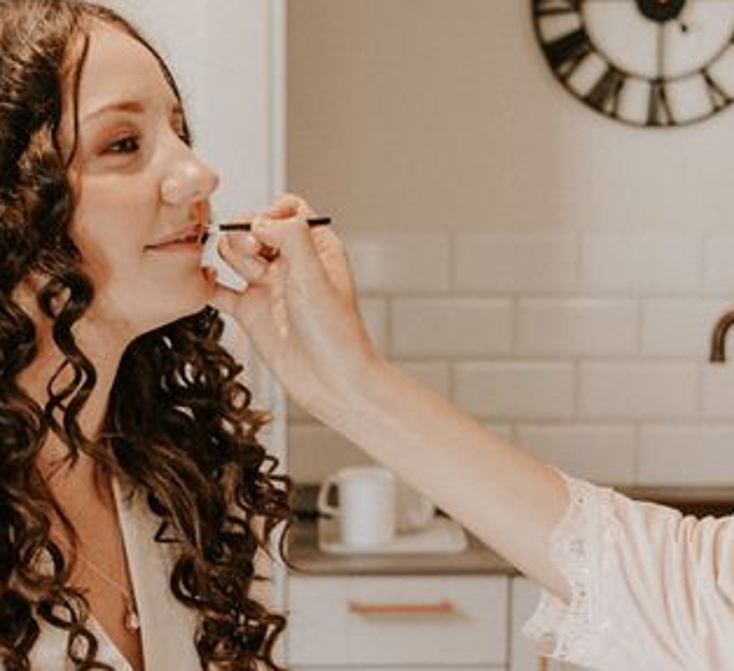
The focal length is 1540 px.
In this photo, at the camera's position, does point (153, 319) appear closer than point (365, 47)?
Yes

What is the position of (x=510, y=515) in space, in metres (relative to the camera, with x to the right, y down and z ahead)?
(0.12, 0.15, 1.34)

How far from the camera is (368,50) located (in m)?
3.20

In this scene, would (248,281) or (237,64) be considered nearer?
(248,281)

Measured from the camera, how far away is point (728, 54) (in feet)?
10.5

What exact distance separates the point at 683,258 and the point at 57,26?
7.06 ft

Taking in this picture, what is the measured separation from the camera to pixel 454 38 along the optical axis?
320cm

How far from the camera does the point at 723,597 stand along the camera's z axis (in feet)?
4.21

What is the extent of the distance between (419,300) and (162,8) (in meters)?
0.92

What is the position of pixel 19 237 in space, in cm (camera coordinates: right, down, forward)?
(-29, -8, 129)

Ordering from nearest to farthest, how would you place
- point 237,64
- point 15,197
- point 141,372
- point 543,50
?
point 15,197, point 141,372, point 237,64, point 543,50

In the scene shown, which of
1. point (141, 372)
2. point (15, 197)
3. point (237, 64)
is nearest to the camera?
point (15, 197)

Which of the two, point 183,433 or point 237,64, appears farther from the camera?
point 237,64

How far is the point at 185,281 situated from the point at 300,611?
5.01 feet

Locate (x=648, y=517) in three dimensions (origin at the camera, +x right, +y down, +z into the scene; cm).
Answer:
(24, 15, 132)

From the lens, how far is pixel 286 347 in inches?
55.7

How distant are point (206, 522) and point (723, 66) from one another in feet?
6.69

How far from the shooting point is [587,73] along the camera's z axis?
126 inches

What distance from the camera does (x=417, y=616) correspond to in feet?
9.03

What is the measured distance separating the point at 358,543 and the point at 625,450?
747 mm

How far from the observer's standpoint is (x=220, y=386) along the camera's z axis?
1603 millimetres

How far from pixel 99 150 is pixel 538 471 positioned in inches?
18.7

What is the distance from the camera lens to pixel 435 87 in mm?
3220
